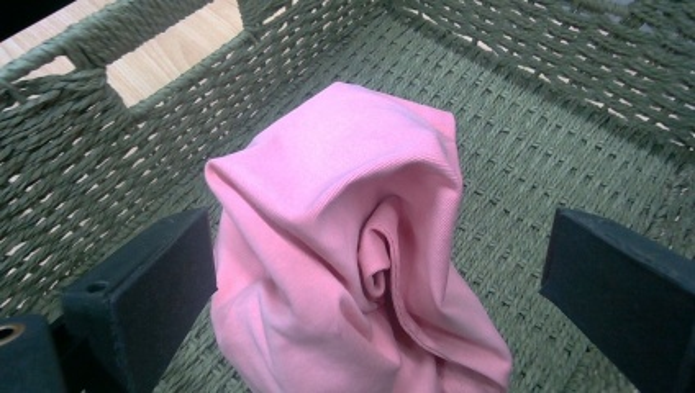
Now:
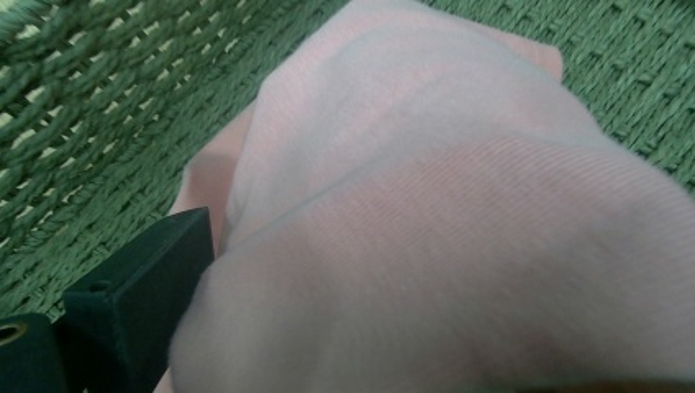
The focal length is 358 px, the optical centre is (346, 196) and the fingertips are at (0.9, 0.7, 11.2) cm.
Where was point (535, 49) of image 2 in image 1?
[437, 115]
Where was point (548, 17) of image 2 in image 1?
[449, 96]
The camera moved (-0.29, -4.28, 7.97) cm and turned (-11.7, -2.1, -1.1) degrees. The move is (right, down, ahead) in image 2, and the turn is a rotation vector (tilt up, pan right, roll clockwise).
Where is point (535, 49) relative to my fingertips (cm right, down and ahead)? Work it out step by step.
Same point in image 1: (437, 115)
Lens distortion: small
With the camera's turn undone = (437, 115) rotated by (11.7, 2.1, 1.1) degrees = (461, 34)
Parallax in x = 461 - 535 = -74 px
Pixels from centre = 461 - 346 = 115 px
Depth = (focal length * move right - pixels from centre * move ahead) / parallax = (358 * (-0.29) - 115 * 7.97) / (-74) = (-103.82 - 916.55) / (-74) = -1020.37 / (-74) = 13.8 cm
Right of the camera = (x - centre x) * depth / focal length = (535 - 346) * 13.8 / 358 = 7.3 cm
Down from the camera = (y - centre y) * depth / focal length = (49 - 196) * 13.8 / 358 = -5.7 cm
Offset = (right, down, depth) - fingertips = (7.3, -5.7, 13.8) - (0.9, 0.7, 11.2) = (6.4, -6.4, 2.6) cm
If I closed now, would that point be between the fingertips? no
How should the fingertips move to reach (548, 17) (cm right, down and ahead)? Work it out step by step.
Same point in image 1: (449, 96)
Lens distortion: small
With the camera's turn undone = (449, 96) rotated by (11.7, 2.1, 1.1) degrees = (476, 12)
Parallax in x = 476 - 548 = -72 px
Pixels from centre = 476 - 346 = 130 px
Depth = (focal length * move right - pixels from centre * move ahead) / parallax = (358 * (-0.29) - 130 * 7.97) / (-72) = (-103.82 - 1036.1) / (-72) = -1139.92 / (-72) = 15.8 cm
Right of the camera = (x - centre x) * depth / focal length = (548 - 346) * 15.8 / 358 = 8.9 cm
Down from the camera = (y - centre y) * depth / focal length = (17 - 196) * 15.8 / 358 = -7.9 cm
Offset = (right, down, depth) - fingertips = (8.9, -7.9, 15.8) - (0.9, 0.7, 11.2) = (8.0, -8.6, 4.6) cm
If I closed now, would that point be between the fingertips? no
